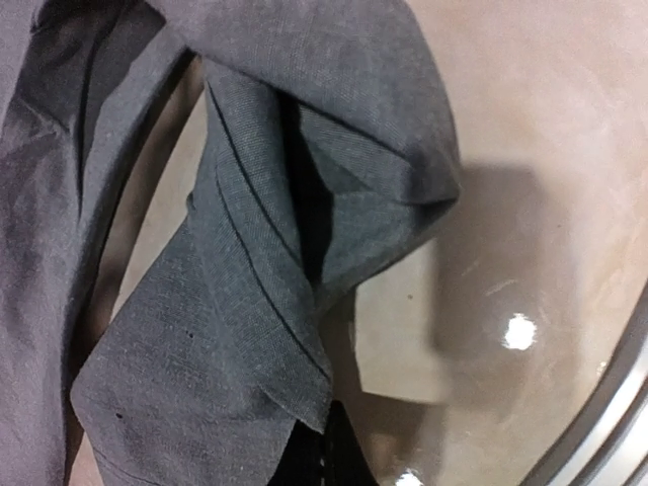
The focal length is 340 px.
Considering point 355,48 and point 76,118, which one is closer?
point 355,48

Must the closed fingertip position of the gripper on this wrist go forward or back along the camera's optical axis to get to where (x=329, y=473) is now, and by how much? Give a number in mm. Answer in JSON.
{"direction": "back", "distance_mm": 32}

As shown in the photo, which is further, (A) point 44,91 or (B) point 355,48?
(A) point 44,91

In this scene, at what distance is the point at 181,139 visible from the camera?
0.341 feet

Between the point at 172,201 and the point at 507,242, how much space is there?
0.103m

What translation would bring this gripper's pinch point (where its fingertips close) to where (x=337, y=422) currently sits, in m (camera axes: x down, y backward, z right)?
(-0.006, 0.014, 0.004)

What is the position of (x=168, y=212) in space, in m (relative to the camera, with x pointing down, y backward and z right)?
(-0.008, -0.105, -0.050)

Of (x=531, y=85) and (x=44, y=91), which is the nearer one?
(x=531, y=85)

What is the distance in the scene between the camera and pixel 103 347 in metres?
0.108

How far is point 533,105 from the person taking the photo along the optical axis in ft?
0.271

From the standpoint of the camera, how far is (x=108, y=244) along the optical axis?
0.110 metres

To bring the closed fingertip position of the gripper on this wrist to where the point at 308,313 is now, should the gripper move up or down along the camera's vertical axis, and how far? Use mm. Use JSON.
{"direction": "up", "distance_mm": 34}

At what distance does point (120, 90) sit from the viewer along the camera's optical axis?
10.6cm

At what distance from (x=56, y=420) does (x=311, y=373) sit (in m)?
0.146

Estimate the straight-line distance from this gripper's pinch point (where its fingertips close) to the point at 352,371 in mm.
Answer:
16

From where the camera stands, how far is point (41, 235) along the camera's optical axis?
4.59 inches

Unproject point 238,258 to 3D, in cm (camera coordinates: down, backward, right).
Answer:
(0.5, -8.6, -2.1)

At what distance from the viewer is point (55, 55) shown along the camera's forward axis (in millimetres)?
113

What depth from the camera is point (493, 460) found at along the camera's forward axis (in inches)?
3.42

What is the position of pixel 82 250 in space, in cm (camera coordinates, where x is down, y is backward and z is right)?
(0.5, -10.8, -9.0)

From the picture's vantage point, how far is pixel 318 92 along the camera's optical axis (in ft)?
0.259

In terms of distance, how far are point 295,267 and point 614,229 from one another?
0.311ft

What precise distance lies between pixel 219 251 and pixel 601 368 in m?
0.123

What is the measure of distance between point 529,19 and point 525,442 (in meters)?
0.136

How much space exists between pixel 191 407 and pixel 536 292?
0.370ft
